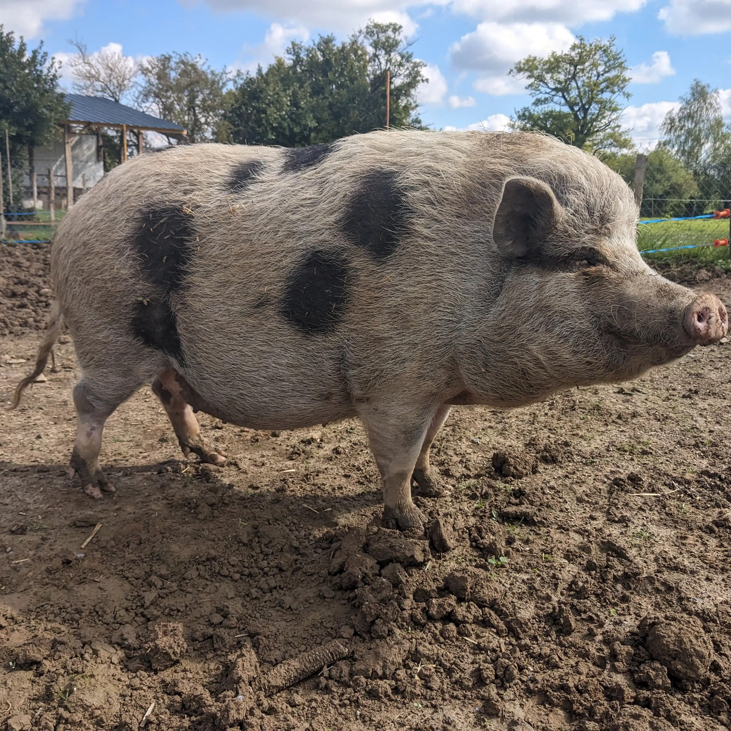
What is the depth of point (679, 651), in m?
0.820
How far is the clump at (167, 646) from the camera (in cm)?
86.0
